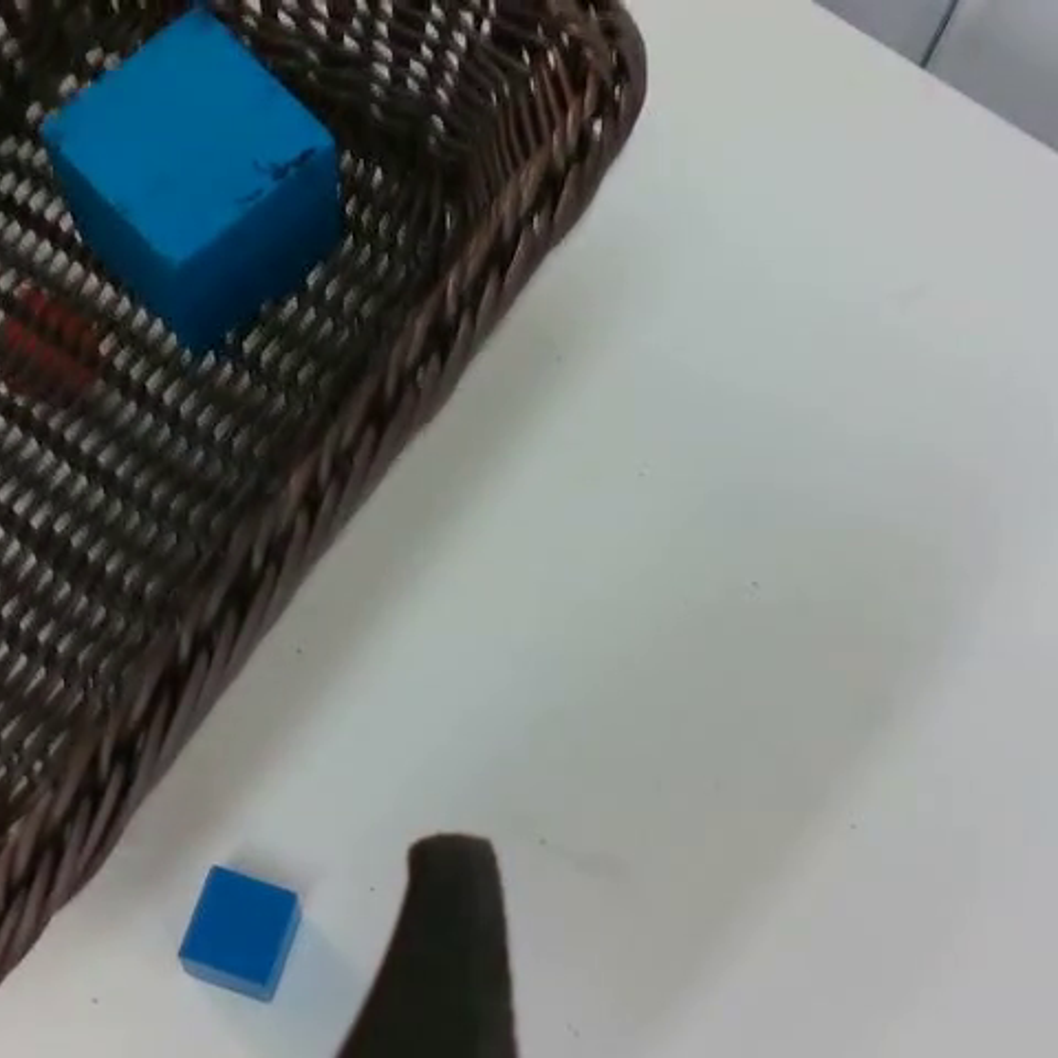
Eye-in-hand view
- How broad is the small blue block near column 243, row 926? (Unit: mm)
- About 30 mm
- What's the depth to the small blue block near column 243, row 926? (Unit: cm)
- About 40.3 cm
